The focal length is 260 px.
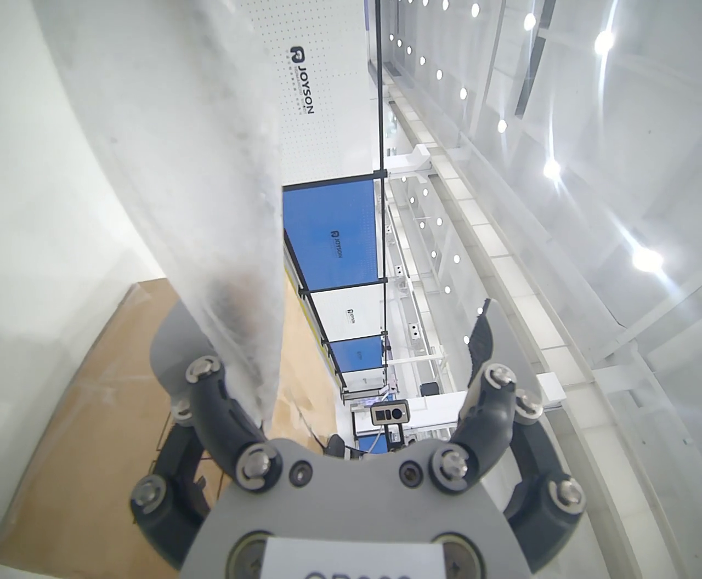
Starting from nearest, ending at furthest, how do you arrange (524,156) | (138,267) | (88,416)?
(88,416) < (138,267) < (524,156)

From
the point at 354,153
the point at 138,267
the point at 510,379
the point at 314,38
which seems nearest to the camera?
the point at 510,379

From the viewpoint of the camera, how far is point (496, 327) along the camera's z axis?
0.101 m

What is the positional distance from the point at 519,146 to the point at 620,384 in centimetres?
460.8

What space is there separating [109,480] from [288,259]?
2.799 metres

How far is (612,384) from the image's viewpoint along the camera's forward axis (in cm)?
402.4

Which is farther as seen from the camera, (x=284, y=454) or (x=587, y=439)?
(x=587, y=439)

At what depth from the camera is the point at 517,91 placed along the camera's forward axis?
4.504 metres

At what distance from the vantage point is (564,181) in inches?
168.18

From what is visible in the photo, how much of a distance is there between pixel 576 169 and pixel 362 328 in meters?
4.227

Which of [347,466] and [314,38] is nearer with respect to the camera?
[347,466]

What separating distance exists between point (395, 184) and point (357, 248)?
6.640 metres

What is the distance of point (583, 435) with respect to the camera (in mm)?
4163

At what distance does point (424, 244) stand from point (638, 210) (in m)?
5.628

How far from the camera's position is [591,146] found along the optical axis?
11.823ft

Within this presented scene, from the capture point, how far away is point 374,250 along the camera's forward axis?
2.872m

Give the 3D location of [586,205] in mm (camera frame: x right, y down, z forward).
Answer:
(3693, -1357, 3992)

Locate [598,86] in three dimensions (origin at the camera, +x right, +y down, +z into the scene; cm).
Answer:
(334.9, -280.1, 320.7)

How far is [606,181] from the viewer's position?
3508 mm

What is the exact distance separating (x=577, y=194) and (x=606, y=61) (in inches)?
73.03

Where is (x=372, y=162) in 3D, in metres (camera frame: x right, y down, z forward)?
(0.145, -1.049, 2.137)

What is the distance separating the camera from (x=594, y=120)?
3432 mm

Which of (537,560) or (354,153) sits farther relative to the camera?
(354,153)
